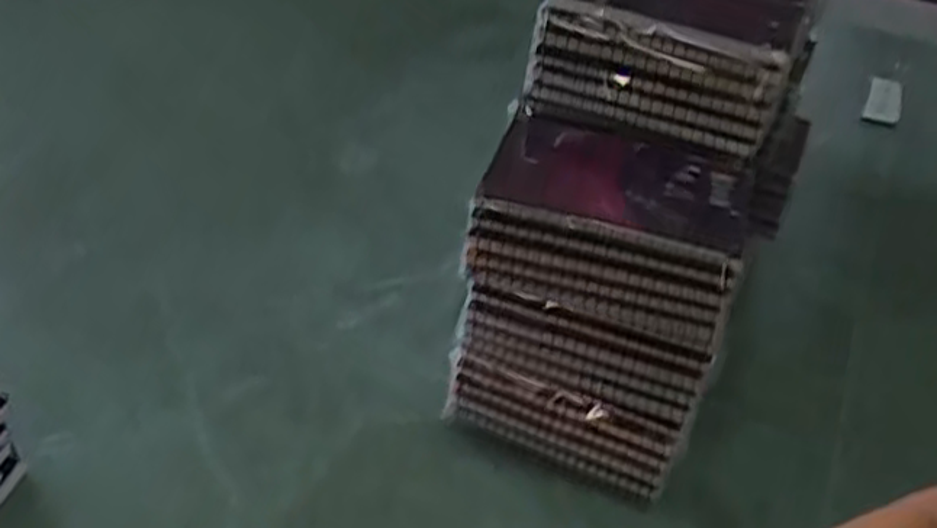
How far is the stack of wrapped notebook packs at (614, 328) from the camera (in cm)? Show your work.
Opposite edges: (660, 144), (563, 467)
Physical size ≈ 18.5 cm
Apparent size = sqrt((660 - 563)^2 + (467 - 144)^2) = 337 px
Focal length ≈ 990 px
Depth = focal length * physical size / apparent size = 990 * 18.5 / 337 = 54.3 cm
